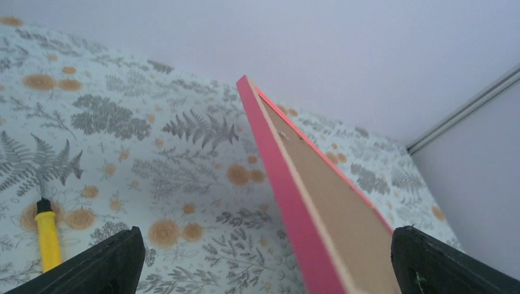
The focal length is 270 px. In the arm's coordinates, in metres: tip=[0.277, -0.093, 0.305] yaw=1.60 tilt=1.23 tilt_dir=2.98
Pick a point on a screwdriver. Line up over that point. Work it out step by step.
Screwdriver: at (48, 234)
Going straight down, the gripper lands: below the image
Gap right in the image ≈ -0.131 m
Gap up in the image ≈ 0.088 m
Image right, in the arm's axes = (cos(yaw), sin(yaw)) = (cos(1.60), sin(1.60)) = (-0.029, 1.000)
Image up, in the arm's axes = (-sin(yaw), cos(yaw)) = (-1.000, -0.029)
Move = gap right · image right + gap up · image up = -0.131 · (-0.029, 1.000) + 0.088 · (-1.000, -0.029) = (-0.084, -0.134) m
Goal = tip + move = (0.277, -0.093) + (-0.084, -0.134) = (0.193, -0.227) m
Length of the move = √((-0.084)² + (-0.134)²) = 0.158 m
Already lined up (within 0.02 m)? 0.158 ≥ 0.02, so no
